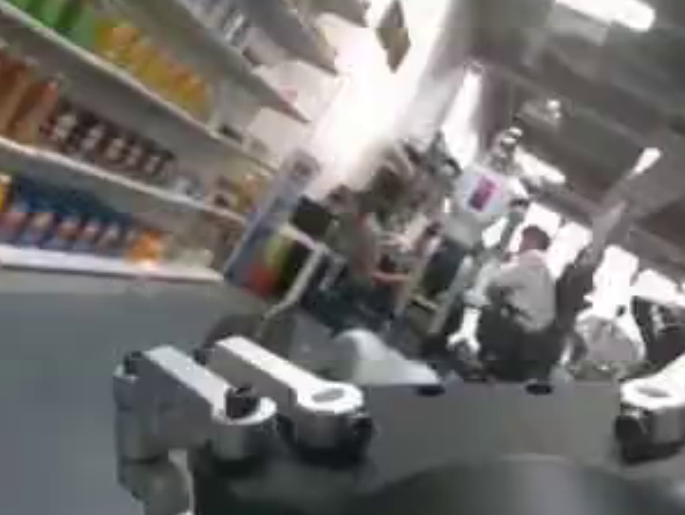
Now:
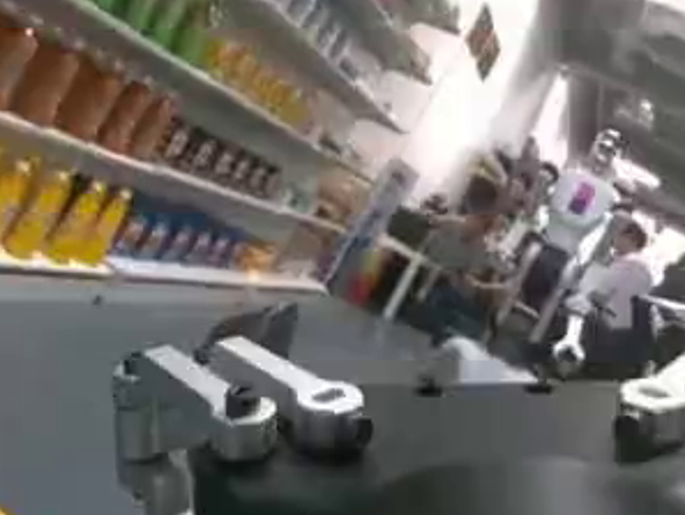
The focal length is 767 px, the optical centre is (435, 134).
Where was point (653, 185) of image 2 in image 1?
[559, 182]
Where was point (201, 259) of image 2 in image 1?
[88, 248]
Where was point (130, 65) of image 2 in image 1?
[11, 44]
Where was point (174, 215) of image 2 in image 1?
[58, 202]
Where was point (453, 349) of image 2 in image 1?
[348, 342]
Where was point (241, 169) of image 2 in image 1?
[133, 156]
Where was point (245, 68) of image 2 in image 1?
[140, 51]
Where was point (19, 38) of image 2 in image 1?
out of view
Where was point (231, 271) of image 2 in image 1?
[121, 260]
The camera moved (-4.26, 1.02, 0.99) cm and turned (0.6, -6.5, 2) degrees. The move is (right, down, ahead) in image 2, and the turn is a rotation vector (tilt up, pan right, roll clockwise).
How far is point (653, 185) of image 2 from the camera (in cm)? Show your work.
Same point in image 1: (559, 182)
Lens distortion: small
Corrected for the turn = (559, 182) rotated by (-0.6, 6.5, -2) degrees = (652, 185)
Shift in x = 652 − 653 = -1 px, too small to triangulate
Estimated depth ≈ 722.2 cm
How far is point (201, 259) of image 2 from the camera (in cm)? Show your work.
Same point in image 1: (88, 248)
Lens distortion: small
Corrected for the turn = (88, 248) rotated by (-0.6, 6.5, -2) degrees = (192, 261)
Shift in x = 192 − 201 = -9 px, too small to triangulate
Estimated depth ≈ 300.7 cm
